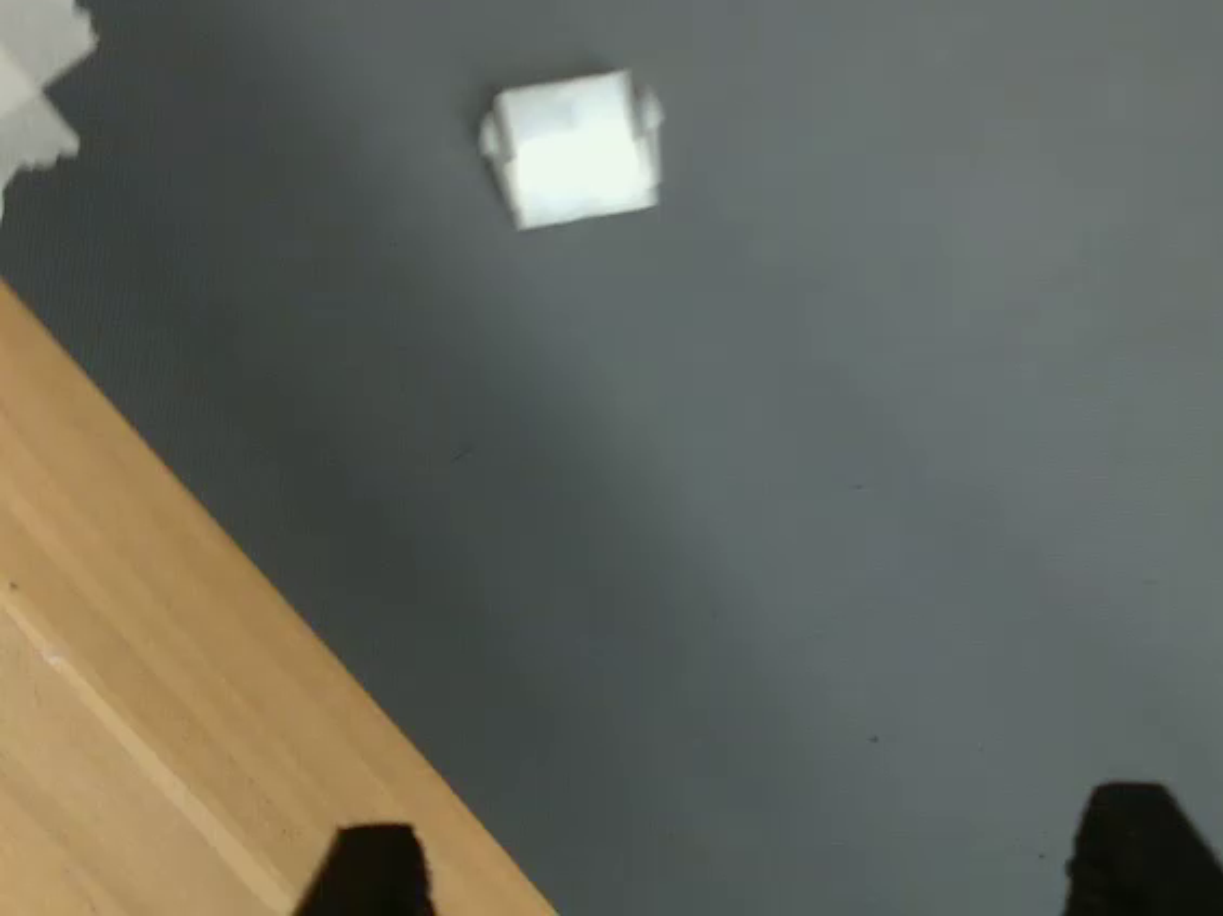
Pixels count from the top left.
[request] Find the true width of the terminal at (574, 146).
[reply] Around 34 mm across.
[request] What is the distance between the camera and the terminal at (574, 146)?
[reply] Roughly 247 mm.
